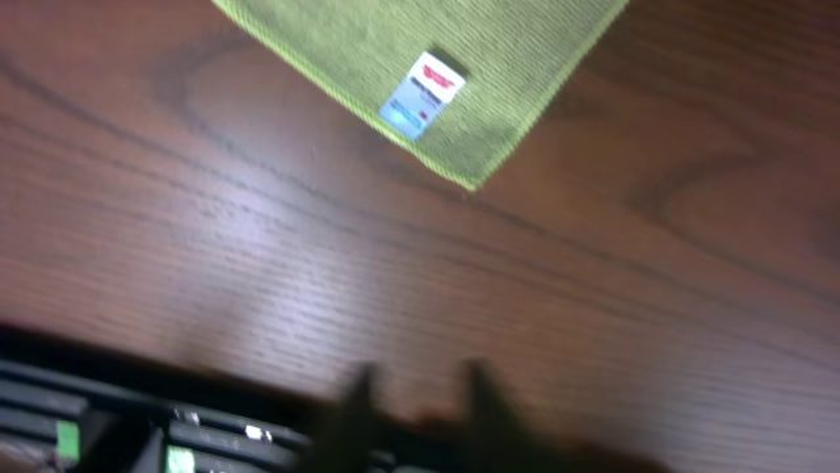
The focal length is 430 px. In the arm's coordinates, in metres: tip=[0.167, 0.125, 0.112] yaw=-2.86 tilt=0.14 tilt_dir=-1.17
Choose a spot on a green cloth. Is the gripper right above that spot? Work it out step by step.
Green cloth: at (355, 41)
Going straight down, the gripper lands at: (421, 230)
Gap right in the image ≈ -0.030 m
Gap up in the image ≈ 0.088 m
Image right, in the arm's axes = (cos(yaw), sin(yaw)) = (cos(-2.86), sin(-2.86)) = (-0.961, -0.278)
Image up, in the arm's axes = (-sin(yaw), cos(yaw)) = (0.278, -0.961)
Move = gap right × image right + gap up × image up = -0.030 × (-0.961, -0.278) + 0.088 × (0.278, -0.961) = (0.053, -0.076) m
Goal = tip + move = (0.167, 0.125) + (0.053, -0.076) = (0.220, 0.049) m
Length of the move = √(0.053² + (-0.076)²) = 0.093 m
Lined up (within 0.02 m)? 0.093 ≥ 0.02, so no
